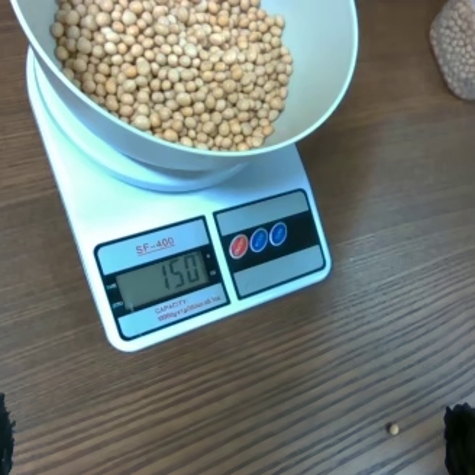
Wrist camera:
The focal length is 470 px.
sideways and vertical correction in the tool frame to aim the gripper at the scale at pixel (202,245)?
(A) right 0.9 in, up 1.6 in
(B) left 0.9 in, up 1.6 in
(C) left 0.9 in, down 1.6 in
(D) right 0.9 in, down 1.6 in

(C)

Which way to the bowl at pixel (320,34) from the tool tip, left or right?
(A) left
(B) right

(B)

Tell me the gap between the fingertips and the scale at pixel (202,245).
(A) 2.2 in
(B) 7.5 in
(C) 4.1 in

(B)

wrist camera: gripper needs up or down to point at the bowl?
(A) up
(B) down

(A)

